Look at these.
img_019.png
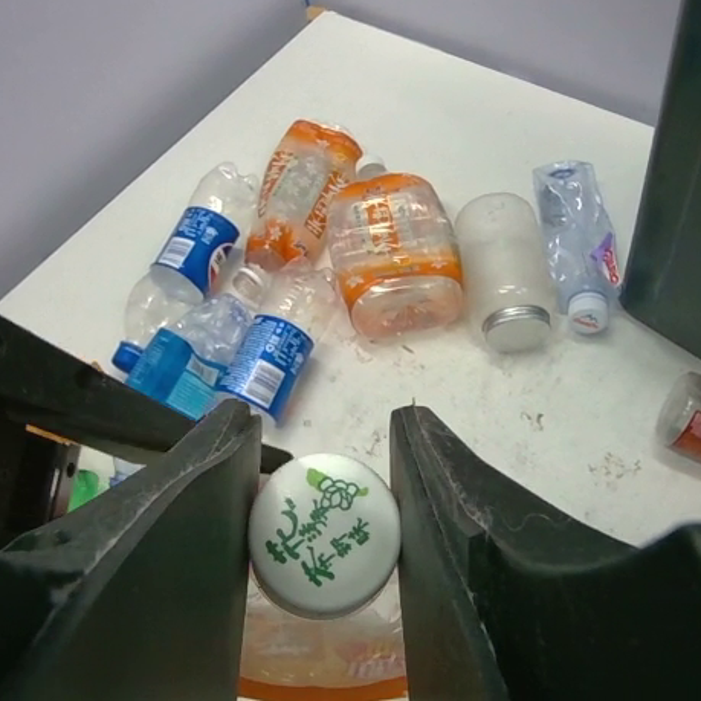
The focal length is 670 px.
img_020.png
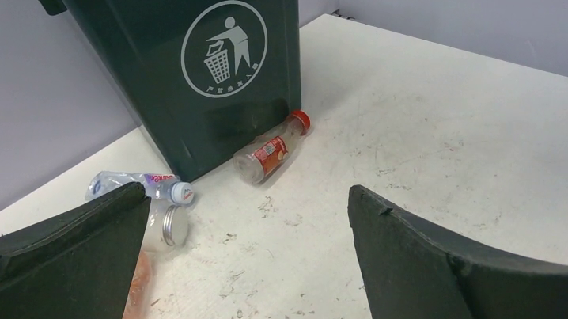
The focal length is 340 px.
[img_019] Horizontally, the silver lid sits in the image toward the right.
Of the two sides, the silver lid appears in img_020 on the left.
